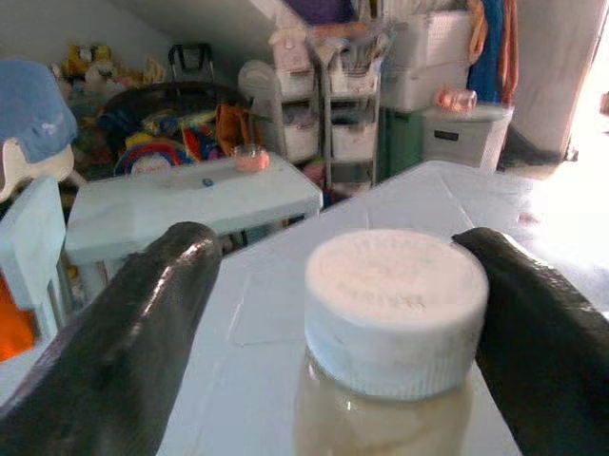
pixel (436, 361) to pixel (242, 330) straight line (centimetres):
23
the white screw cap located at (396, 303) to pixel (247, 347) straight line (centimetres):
21
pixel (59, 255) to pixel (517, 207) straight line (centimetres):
98
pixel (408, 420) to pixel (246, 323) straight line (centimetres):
22
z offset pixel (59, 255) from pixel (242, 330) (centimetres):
66
